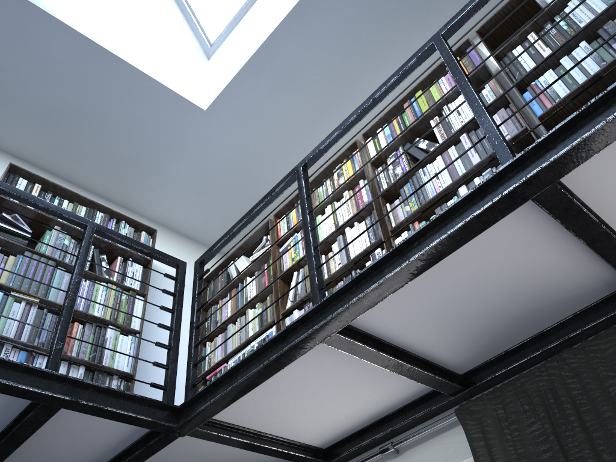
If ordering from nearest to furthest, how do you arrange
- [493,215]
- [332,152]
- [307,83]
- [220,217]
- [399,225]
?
[493,215] < [399,225] < [307,83] < [332,152] < [220,217]

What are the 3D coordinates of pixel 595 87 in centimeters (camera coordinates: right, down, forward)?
(124, -53, 229)

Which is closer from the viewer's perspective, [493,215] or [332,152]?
[493,215]

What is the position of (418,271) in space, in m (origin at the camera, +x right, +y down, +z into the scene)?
(0.35, 0.19, 1.68)

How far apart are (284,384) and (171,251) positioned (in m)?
2.25

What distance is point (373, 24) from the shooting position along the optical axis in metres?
3.32

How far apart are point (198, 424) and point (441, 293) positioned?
118cm

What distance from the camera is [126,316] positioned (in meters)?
3.24

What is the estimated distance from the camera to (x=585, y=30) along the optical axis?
2.42m

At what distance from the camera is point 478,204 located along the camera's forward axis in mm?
1574

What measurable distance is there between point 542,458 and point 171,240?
3.16 meters

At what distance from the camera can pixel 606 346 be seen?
192 centimetres

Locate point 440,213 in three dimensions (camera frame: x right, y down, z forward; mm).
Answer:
(405, 13, 1636)

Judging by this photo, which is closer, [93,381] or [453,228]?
[453,228]

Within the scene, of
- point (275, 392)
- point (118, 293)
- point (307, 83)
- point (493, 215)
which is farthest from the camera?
point (307, 83)

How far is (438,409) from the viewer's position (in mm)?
2393

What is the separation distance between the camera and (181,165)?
394 cm

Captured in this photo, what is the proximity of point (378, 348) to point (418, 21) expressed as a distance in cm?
217

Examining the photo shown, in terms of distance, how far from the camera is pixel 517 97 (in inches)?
112

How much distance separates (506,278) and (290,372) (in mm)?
936

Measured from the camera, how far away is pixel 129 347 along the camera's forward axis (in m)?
3.13

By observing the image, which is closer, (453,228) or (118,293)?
(453,228)

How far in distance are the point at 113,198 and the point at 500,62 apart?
9.53ft
